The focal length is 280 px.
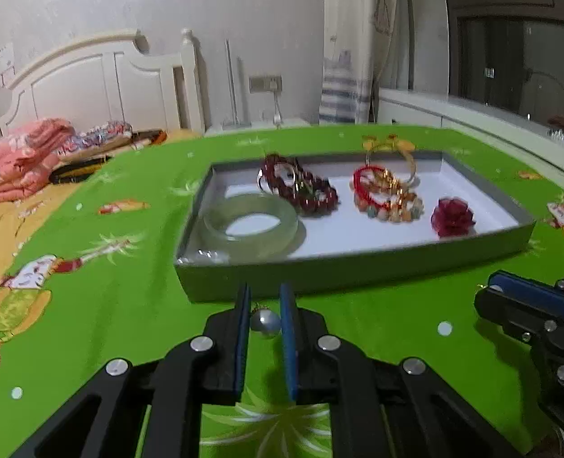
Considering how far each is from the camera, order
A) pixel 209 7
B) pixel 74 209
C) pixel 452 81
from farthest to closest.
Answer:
pixel 209 7 → pixel 452 81 → pixel 74 209

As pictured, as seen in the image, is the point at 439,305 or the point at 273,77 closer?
the point at 439,305

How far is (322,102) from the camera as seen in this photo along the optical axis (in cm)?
117.9

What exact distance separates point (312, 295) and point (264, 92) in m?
1.424

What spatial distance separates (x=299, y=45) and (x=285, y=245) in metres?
1.439

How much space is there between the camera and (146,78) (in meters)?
1.170

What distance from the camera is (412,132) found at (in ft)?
1.691

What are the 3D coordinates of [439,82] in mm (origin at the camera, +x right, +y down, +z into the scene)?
(709, -640, 962)

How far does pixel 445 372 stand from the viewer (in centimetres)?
11.4

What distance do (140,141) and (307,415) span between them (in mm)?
1275

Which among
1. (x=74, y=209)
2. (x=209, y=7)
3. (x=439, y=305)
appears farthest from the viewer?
(x=209, y=7)

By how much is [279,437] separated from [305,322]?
59 millimetres

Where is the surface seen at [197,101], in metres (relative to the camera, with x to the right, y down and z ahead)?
(-0.433, -0.664, 1.293)

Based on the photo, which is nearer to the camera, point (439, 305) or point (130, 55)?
point (439, 305)

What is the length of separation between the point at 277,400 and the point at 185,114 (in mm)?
1489

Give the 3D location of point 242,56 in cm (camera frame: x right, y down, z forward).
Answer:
(-19.6, -89.6, 123.7)

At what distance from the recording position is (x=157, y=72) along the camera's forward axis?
116.4cm

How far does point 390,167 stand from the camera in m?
0.307

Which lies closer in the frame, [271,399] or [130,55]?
[271,399]

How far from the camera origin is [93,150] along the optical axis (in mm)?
896

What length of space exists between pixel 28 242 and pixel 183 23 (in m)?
1.396

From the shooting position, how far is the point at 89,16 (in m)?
0.915

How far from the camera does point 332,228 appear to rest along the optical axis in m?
0.230
